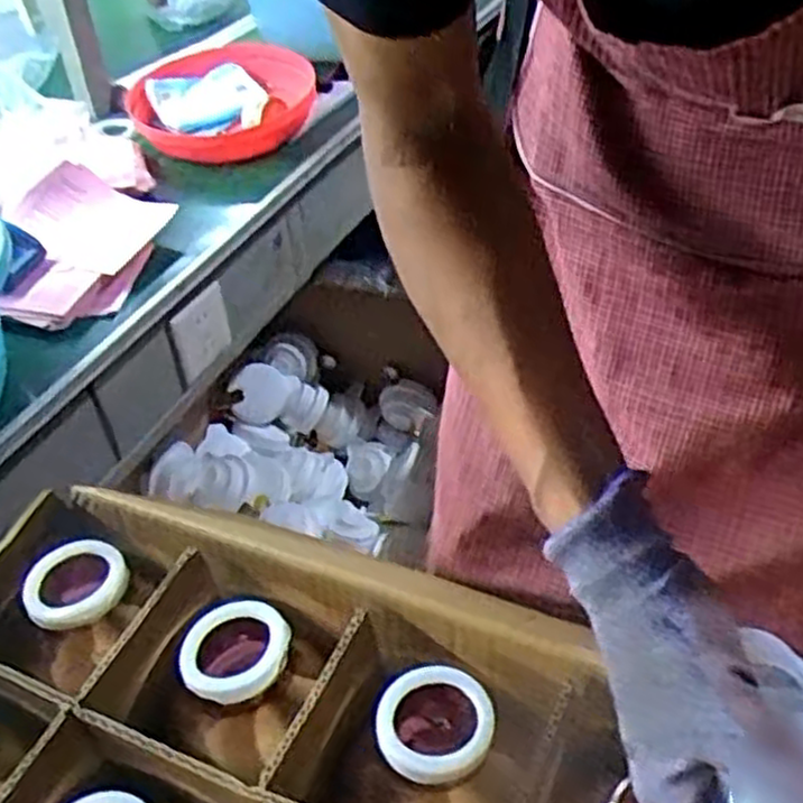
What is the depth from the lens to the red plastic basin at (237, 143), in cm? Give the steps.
Edge pixels: (134, 127), (316, 79)
Actual size across the view ≈ 23.9 cm
Size in the image = √((316 - 134)² + (127 - 79)²) = 188 px
Focal length ≈ 850 px
Distance = focal length × actual size / size in the image = 850 × 23.9 / 188 = 108.1 cm
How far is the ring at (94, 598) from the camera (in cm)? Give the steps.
Edge pixels: (22, 585), (128, 584)
Actual size across the view ≈ 6.2 cm
Size in the image = √((128 - 22)² + (585 - 584)²) = 106 px
Distance = focal length × actual size / size in the image = 850 × 6.2 / 106 = 49.7 cm
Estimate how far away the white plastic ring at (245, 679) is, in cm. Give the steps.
Edge pixels: (178, 652), (288, 652)
Actual size across the view ≈ 5.9 cm
Size in the image = 288 - 178 = 110 px
Distance = focal length × actual size / size in the image = 850 × 5.9 / 110 = 45.6 cm
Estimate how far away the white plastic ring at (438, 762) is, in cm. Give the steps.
Edge pixels: (435, 664), (435, 786)
Actual size across the view ≈ 6.1 cm
Size in the image = 786 - 664 = 122 px
Distance = focal length × actual size / size in the image = 850 × 6.1 / 122 = 42.5 cm
